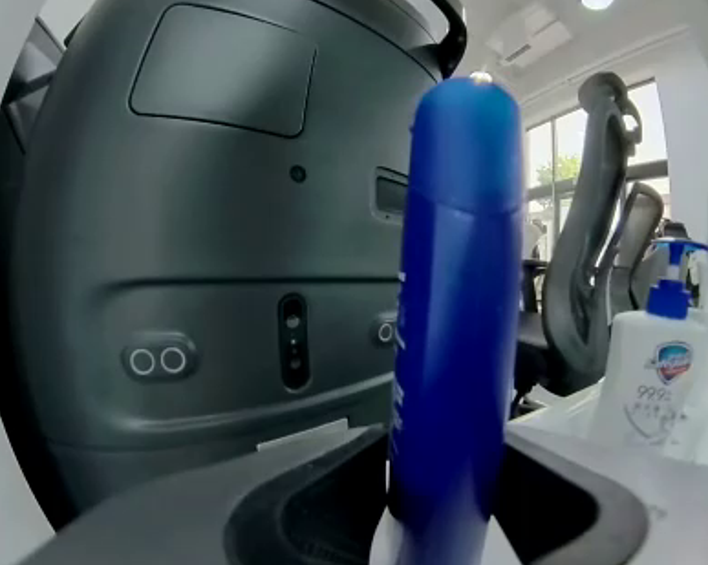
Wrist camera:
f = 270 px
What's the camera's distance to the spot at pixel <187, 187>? Roughly 219 millimeters.
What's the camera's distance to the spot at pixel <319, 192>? Roughly 271 millimeters.
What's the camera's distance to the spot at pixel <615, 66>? Roughly 2324 millimeters.
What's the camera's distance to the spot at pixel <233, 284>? Roughly 241 millimeters.
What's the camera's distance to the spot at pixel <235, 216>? Roughly 238 millimeters.
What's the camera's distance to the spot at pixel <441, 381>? Roughly 58 millimeters.
